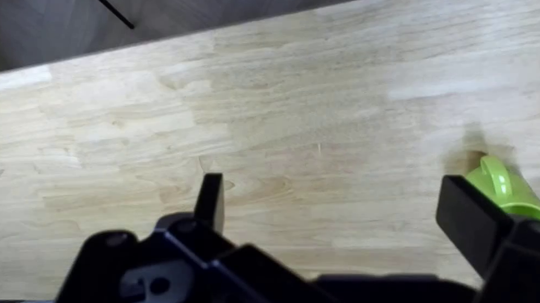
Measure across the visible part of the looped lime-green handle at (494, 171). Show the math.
Actual size ≈ 5.5 cm
Edge pixels: (485, 155), (509, 196)
Apparent size = √((509 - 485)² + (196 - 155)²) = 48 px
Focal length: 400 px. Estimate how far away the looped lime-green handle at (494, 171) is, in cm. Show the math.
Depth = focal length × actual size / apparent size = 400 × 5.5 / 48 = 45.8 cm
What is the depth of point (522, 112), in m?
0.509
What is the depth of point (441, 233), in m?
0.617
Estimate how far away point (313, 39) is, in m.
0.523
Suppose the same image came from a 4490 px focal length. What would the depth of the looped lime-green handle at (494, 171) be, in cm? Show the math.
Depth = focal length × actual size / apparent size = 4490 × 5.5 / 48 = 514.5 cm
